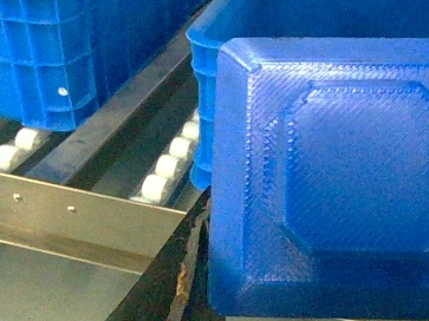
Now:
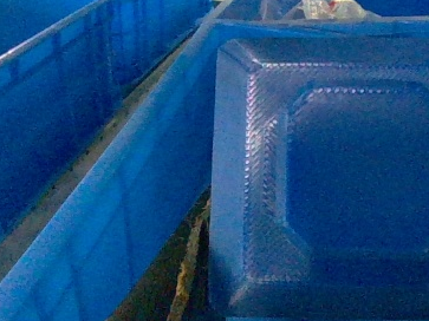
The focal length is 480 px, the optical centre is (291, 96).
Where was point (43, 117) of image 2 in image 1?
[150, 7]
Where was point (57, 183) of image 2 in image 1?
[157, 56]
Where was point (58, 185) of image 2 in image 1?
[159, 57]
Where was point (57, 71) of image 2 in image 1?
out of view
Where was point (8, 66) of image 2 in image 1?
out of view
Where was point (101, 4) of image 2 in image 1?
out of view
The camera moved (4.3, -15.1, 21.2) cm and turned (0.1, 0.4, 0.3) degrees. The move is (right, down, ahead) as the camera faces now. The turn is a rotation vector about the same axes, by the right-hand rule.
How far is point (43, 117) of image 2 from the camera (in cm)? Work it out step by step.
Same point in image 1: (150, 7)
Lens distortion: small
Without the rotation = (150, 7) rotated by (-0.1, -0.4, -0.3) degrees = (146, 8)
Disparity in y = 8 − 117 = -109 px
Pixels from centre = 8 − 96 = -88 px
Depth = (focal length × move down − pixels from centre × move ahead) ÷ disparity = (480 × (-15.1) − (-88) × 21.2) ÷ (-109) = (-7248 − (-1865.6)) ÷ (-109) = -5382.4 ÷ (-109) = 49.4 cm
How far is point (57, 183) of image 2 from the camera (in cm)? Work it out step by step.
Same point in image 1: (157, 56)
Lens distortion: small
Without the rotation = (157, 56) rotated by (-0.1, -0.4, -0.3) degrees = (153, 57)
Disparity in y = 57 − 183 = -126 px
Pixels from centre = 57 − 96 = -39 px
Depth = (focal length × move down − pixels from centre × move ahead) ÷ disparity = (480 × (-15.1) − (-39) × 21.2) ÷ (-126) = (-7248 − (-826.8)) ÷ (-126) = -6421.2 ÷ (-126) = 51.0 cm
